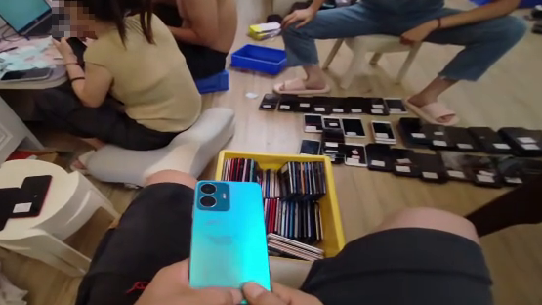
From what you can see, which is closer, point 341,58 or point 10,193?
point 10,193

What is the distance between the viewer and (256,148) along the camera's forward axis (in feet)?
4.25

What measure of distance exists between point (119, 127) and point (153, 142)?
134 millimetres

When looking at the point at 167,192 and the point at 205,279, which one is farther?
the point at 167,192

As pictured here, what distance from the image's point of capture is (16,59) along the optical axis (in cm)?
89.4

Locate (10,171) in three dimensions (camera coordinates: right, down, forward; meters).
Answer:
(-0.683, 0.062, 0.644)

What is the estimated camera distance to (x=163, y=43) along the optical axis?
0.84 metres

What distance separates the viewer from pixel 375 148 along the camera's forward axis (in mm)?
1400

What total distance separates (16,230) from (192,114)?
28.41 inches

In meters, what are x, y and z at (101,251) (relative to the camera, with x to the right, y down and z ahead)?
(-0.255, 0.204, 0.407)

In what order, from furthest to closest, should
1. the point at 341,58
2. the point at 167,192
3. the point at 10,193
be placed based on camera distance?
the point at 341,58, the point at 10,193, the point at 167,192

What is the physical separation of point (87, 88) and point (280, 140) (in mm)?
827

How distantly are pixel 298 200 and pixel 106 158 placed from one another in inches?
27.40

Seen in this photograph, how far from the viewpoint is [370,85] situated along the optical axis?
5.778ft

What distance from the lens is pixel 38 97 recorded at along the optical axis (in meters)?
0.82

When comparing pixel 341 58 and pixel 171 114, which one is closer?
pixel 171 114

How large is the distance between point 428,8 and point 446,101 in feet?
1.67

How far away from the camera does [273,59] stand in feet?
5.75

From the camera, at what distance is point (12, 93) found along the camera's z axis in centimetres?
87.5

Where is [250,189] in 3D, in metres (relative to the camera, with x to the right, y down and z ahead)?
(-0.025, 0.056, 0.355)

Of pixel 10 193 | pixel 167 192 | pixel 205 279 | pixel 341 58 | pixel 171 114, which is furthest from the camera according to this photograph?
pixel 341 58

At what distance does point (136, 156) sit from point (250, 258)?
0.84 meters

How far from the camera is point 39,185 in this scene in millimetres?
616
